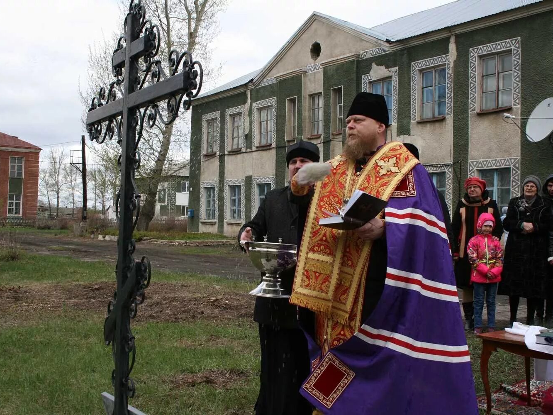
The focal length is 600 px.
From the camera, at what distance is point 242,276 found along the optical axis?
13.6m

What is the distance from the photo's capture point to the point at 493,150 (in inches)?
677

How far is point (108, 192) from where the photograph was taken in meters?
45.2

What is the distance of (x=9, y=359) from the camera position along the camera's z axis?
587cm

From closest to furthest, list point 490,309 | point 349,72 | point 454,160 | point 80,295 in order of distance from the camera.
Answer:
point 490,309, point 80,295, point 454,160, point 349,72

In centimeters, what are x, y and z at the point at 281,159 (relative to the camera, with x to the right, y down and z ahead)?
(19, -204, 2546)

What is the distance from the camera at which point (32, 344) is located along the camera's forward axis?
6524mm

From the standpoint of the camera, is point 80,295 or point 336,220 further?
point 80,295

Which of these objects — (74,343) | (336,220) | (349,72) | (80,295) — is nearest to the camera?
(336,220)

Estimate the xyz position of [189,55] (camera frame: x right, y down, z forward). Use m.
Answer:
(-0.44, -0.77, 3.03)

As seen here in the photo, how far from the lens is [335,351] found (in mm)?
3221

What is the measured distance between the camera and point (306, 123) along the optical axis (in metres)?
24.3

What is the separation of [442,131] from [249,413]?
1578 centimetres

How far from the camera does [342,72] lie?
22.4 m

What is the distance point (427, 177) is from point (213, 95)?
1050 inches

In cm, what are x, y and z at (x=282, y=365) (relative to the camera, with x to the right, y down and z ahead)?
(4, 100, 379)

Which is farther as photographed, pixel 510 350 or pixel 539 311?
pixel 539 311

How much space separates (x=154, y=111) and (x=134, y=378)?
9.53ft

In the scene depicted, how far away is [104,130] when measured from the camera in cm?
408

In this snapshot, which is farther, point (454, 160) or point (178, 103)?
point (454, 160)

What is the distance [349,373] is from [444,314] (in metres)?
0.58

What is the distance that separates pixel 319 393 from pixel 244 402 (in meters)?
1.67

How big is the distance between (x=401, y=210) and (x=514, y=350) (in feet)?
7.06
